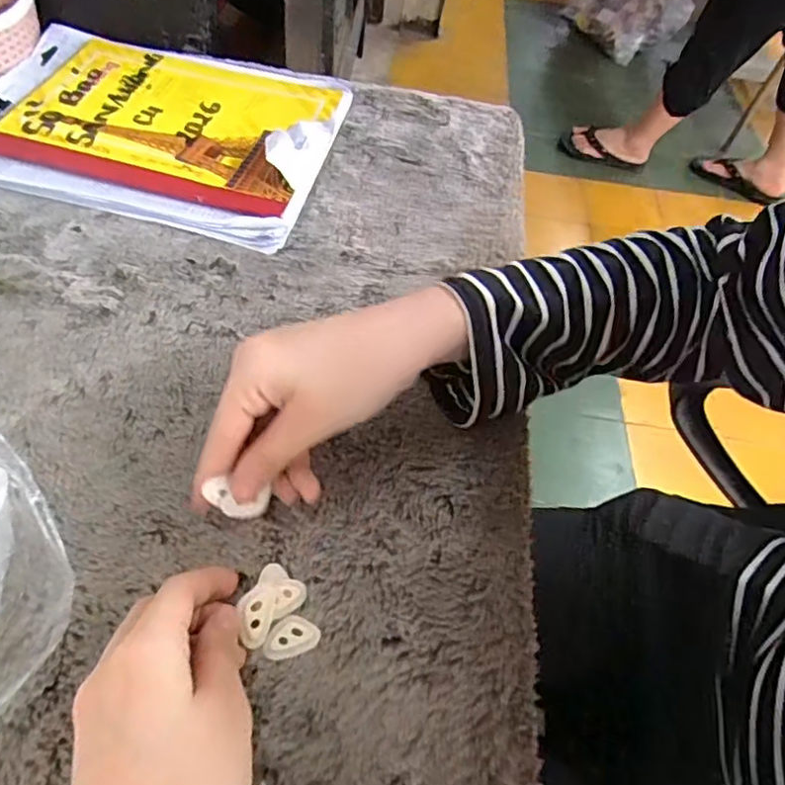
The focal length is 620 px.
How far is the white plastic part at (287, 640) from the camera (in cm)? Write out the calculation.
Edge pixels: (262, 655), (318, 627)
Actual span ≈ 2.8 cm
Span in the image = sqrt((318 - 262)^2 + (655 - 627)^2) = 63 px
Distance from the camera = focal length * actual span / span in the image = 620 * 2.8 / 63 = 27.6 cm
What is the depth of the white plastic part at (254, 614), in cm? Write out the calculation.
Edge pixels: (255, 586), (255, 650)
Actual span ≈ 3.0 cm
Span in the image = 650 - 586 = 64 px
Distance from the camera = focal length * actual span / span in the image = 620 * 3.0 / 64 = 29.1 cm
